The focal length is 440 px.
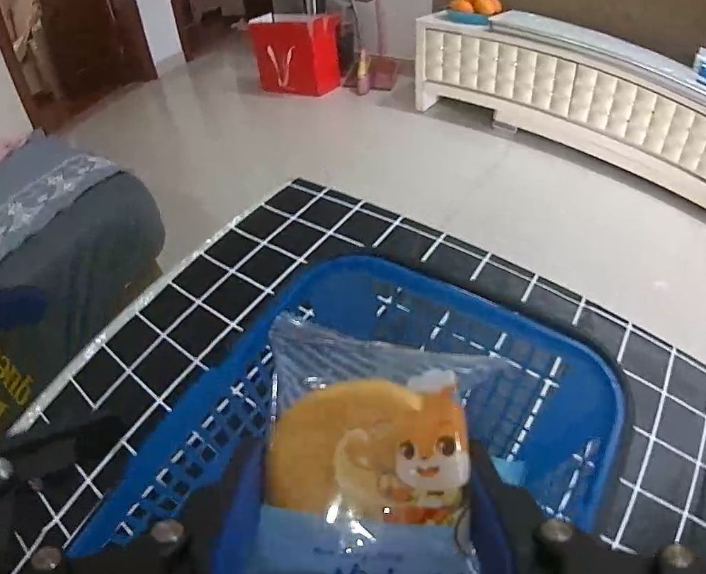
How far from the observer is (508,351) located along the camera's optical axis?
0.698 ft

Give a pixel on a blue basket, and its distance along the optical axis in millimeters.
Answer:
[593,378], 176 millimeters

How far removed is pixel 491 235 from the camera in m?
1.095

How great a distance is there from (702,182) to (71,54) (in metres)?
3.840

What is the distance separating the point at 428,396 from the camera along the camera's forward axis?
106 mm

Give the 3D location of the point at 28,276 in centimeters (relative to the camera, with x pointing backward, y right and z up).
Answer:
(-50.1, -46.9, 3.0)

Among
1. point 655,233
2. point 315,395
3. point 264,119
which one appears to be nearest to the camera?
point 315,395

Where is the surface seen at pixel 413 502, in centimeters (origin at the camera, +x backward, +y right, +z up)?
(-9.4, 1.4, -5.1)

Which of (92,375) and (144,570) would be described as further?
(92,375)

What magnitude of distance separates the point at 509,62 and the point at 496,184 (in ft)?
1.513

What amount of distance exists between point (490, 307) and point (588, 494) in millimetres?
99

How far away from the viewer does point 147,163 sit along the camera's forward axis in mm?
1567

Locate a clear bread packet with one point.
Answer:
(367, 463)

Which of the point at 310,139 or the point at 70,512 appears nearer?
the point at 70,512

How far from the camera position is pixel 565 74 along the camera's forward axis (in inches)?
45.60

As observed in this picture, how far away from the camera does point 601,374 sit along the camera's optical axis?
6.78 inches

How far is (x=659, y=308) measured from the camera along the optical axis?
0.892 meters

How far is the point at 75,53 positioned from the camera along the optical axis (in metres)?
2.432

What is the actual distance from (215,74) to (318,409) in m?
2.592
